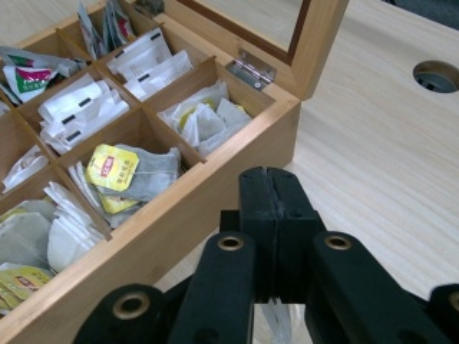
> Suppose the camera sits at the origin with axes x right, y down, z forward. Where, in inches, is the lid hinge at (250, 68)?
(0.4, -3.1, 9.3)
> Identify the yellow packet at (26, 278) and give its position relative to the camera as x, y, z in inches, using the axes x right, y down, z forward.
(-4.9, 2.5, 7.1)
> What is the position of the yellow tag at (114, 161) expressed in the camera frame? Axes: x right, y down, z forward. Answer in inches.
(-3.3, -0.3, 8.3)
